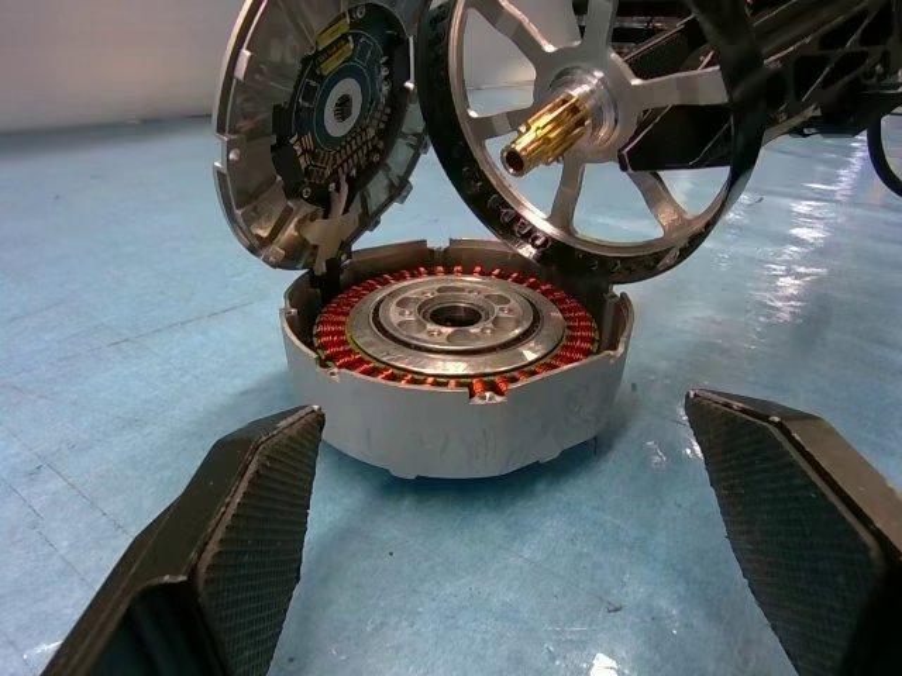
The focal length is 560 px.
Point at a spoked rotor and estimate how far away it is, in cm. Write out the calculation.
Pixel: (594, 109)
Opposite edges: (433, 141), (761, 141)
Size in the image = 761 - 433 = 328 px
Physical size: about 7.3 cm
Depth = focal length * physical size / size in the image = 560 * 7.3 / 328 = 12.5 cm
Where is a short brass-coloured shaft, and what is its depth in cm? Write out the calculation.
Pixel: (558, 126)
Opposite edges: (507, 170), (582, 104)
Size in the image = sqrt((582 - 507)^2 + (170 - 104)^2) = 100 px
Physical size: about 2.1 cm
Depth = focal length * physical size / size in the image = 560 * 2.1 / 100 = 11.8 cm
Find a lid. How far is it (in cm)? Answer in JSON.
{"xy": [320, 130], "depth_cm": 14.0}
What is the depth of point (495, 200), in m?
0.142
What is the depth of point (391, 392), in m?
0.110
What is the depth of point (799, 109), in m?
0.117
